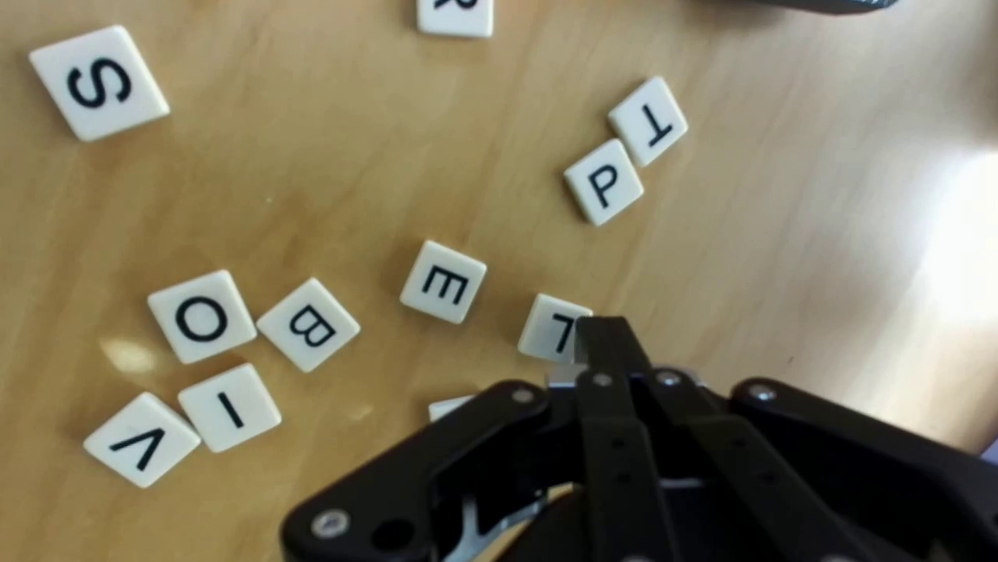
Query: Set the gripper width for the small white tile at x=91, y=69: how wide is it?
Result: approximately 19 millimetres
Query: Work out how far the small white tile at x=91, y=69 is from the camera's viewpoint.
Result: approximately 117 millimetres
